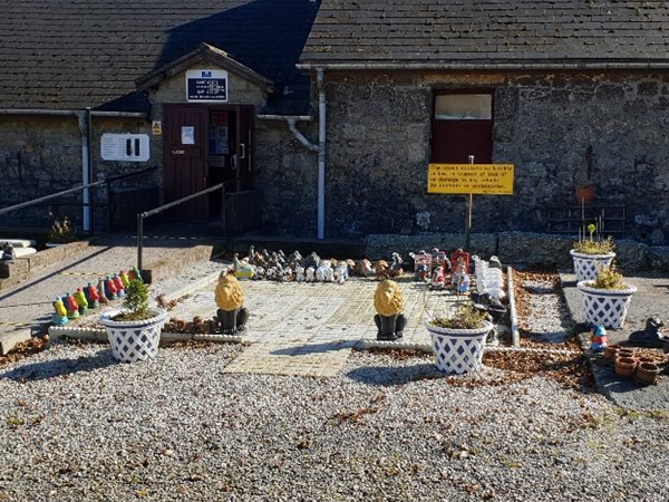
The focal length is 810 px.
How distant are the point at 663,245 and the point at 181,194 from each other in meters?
8.70

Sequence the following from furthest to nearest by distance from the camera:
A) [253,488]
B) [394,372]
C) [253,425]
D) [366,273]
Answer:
[366,273] > [394,372] > [253,425] > [253,488]

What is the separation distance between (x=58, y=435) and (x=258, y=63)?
11.0 m

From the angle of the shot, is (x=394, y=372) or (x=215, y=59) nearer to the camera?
(x=394, y=372)

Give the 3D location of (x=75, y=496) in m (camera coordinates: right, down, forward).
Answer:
(-1.55, 1.47, 4.90)

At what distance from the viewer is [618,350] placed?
23.4 feet

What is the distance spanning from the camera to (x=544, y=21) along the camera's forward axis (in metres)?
13.8

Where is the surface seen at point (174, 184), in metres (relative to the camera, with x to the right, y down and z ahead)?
(-3.05, -1.27, 15.43)

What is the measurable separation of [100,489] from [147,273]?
6063mm

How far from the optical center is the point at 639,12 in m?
13.7

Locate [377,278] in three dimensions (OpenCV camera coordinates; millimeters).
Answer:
(626, 396, 11723)

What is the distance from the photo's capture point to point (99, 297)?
382 inches

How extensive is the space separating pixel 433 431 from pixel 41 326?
16.3ft

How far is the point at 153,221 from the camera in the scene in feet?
51.0

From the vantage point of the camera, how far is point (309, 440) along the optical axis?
563 cm

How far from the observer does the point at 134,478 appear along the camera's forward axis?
5138 mm

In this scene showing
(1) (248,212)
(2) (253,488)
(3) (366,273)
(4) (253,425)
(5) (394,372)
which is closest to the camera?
(2) (253,488)

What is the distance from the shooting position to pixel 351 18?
47.3 ft

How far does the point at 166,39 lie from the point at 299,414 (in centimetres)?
1257

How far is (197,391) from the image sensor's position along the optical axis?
6.70 meters

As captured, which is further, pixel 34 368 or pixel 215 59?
pixel 215 59

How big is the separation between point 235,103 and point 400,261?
489 cm

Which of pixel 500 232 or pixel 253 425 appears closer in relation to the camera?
pixel 253 425
